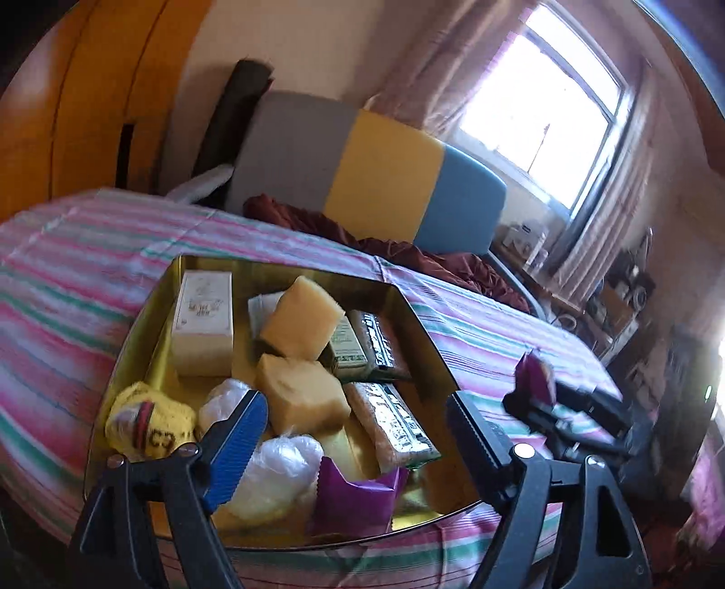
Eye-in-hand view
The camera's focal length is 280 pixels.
Operator: what is distance of the gold tin located at column 281, row 267 to the camera
Report lengths in millimeters. Leave out the unit.
Robot: 307
Operator: Is the purple snack packet located at column 358, row 495 at a shallower depth than point column 543, row 208? (Y/N)
Robot: Y.
Operator: What depth does the camera see point column 141, row 241 at? Report lengths in millimeters. Leave out the unit.
Robot: 327
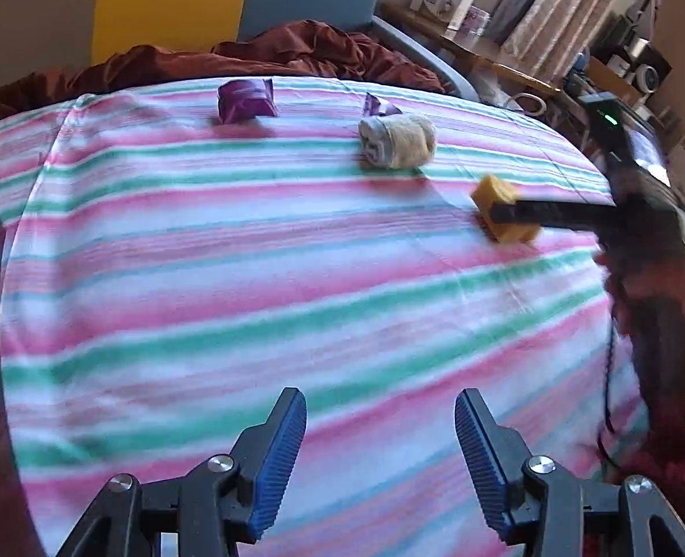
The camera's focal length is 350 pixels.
Operator: what is distance of the dark red blanket located at column 295, row 52 to the camera
Report lengths in millimeters. Leave out the unit.
Robot: 484
Operator: Is point column 396, row 142 at a shallower depth than the striped tablecloth located at column 272, row 274? (Y/N)
Robot: N.
Operator: What depth does the camera see point column 344, row 277 at? Report lengths in millimeters. Leave out the unit.
Robot: 223
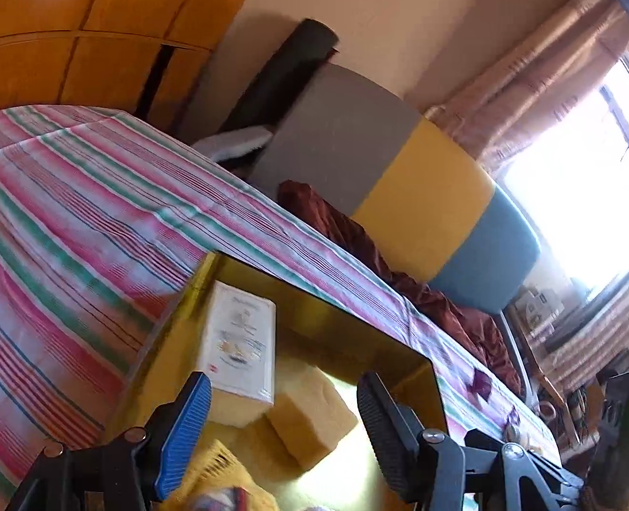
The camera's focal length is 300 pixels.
Operator: what is distance of the shiny gold tray located at column 338, row 317 to the camera
Report lengths in millimeters. Leave out the unit.
Robot: 287
Operator: Is point column 422, row 148 at a shallower depth than the tan sponge block located at column 309, row 418? (Y/N)
Robot: N.
Operator: What depth does the camera see the white printed box located at column 241, row 342 at? Report lengths in millimeters. Leave out the unit.
Robot: 189
